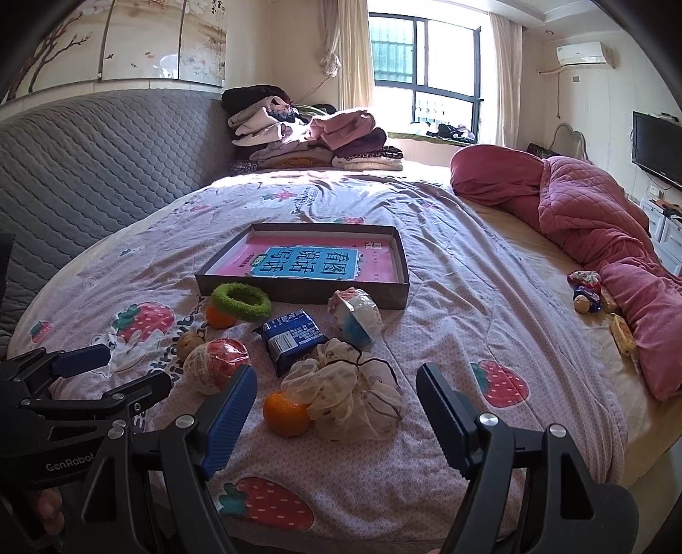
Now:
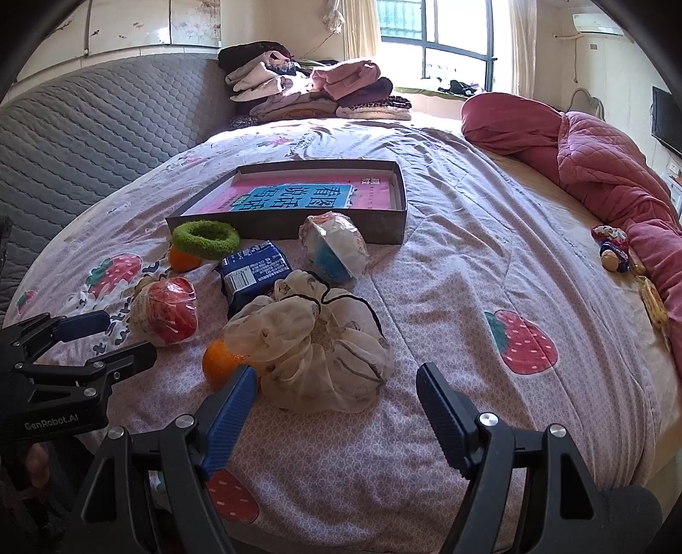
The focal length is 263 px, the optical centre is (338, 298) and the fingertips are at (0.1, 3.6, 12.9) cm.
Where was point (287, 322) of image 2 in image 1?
[340, 381]
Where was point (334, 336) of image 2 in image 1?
[365, 387]
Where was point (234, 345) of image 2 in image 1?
[293, 397]
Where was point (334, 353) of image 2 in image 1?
[366, 400]
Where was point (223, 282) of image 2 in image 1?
[266, 343]
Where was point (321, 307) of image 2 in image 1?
[358, 368]
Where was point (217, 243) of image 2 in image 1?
[256, 309]
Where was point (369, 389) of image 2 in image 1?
[391, 423]
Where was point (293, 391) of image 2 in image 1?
[341, 427]
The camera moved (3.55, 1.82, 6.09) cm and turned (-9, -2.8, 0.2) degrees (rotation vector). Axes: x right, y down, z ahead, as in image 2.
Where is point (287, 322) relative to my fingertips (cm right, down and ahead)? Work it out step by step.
Match in image 1: (340, 381)
Lens distortion: small
Corrected for the turn = (340, 381) rotated by (9, 2.8, -0.2) degrees = (353, 337)
Shift in x = 353 - 287 = 66 px
Pixels from centre = 353 - 338 = 15 px
Depth = (focal length × move right - pixels from centre × move ahead) / shift = (263 × 3.55 - 15 × 6.09) / 66 = (933.65 - 91.35) / 66 = 842.3 / 66 = 12.8 cm
Right of the camera = (x - centre x) × depth / focal length = (287 - 338) × 12.8 / 263 = -2.5 cm
Down from the camera = (y - centre y) × depth / focal length = (322 - 298) × 12.8 / 263 = 1.2 cm
From the fingertips = (right, down, depth) - fingertips = (-2.5, 1.2, 12.8) - (0.1, 3.6, 12.9) = (-2.6, -2.4, -0.1) cm
Between the fingers? no
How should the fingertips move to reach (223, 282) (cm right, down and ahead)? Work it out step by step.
Match in image 1: (266, 343)
Lens distortion: too large to triangulate
Depth ≈ 20.1 cm
Right of the camera ≈ -9.5 cm
Down from the camera ≈ -1.3 cm
From the fingertips = (right, down, depth) - fingertips = (-9.5, -1.3, 20.1) - (0.1, 3.6, 12.9) = (-9.6, -4.9, 7.2) cm
Between the fingers? no
